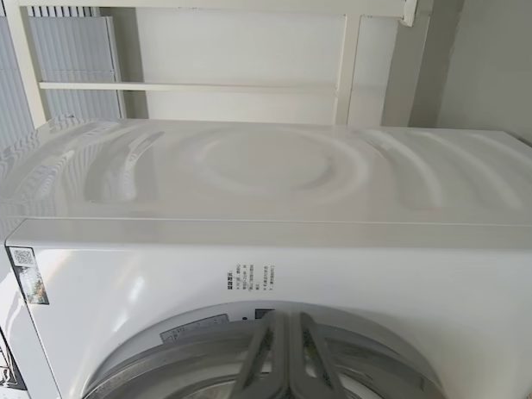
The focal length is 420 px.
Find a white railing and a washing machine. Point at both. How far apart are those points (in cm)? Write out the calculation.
White railing: at (354, 6), depth ≈ 95.0 cm
Washing machine: at (105, 258), depth ≈ 37.7 cm
Difference across the image ≈ 65.7 cm
Depth difference = 95.0 - 37.7 = 57.3 cm
Straight-line distance = √(difference across the image² + depth difference²) = √(65.7² + 57.3²) = 87.2 cm
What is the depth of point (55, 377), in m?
0.456
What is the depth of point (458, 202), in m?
0.460
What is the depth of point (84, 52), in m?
1.013
